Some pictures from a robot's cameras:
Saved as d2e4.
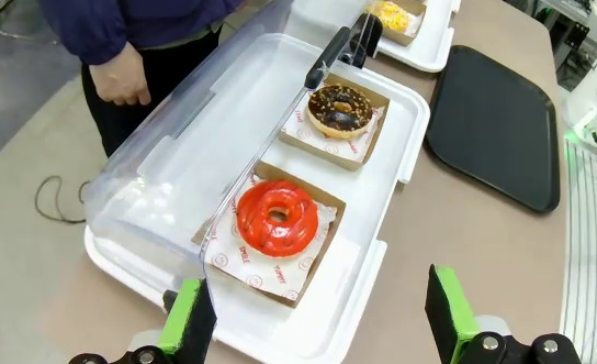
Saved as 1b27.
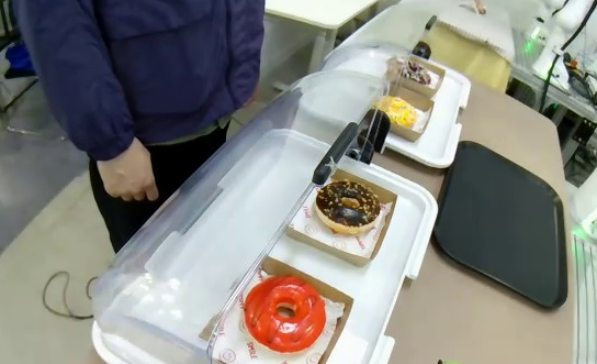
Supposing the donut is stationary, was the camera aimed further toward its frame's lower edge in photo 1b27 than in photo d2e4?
no
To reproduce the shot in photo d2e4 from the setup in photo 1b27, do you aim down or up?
down
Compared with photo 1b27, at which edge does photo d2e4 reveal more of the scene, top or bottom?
bottom
